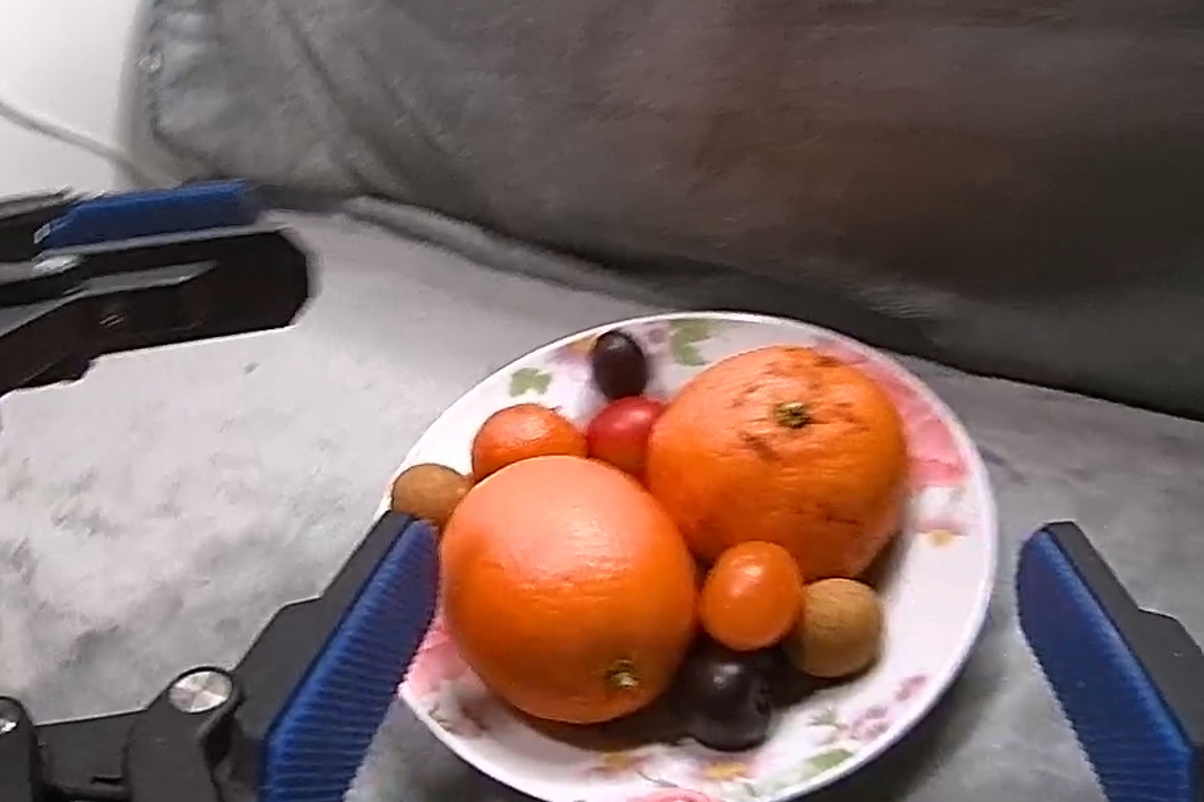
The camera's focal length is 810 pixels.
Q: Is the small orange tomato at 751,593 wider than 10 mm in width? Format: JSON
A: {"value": true}
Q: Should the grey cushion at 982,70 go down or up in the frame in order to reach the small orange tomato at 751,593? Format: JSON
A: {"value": "down"}
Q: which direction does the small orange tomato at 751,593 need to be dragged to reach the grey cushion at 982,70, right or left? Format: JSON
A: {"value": "right"}
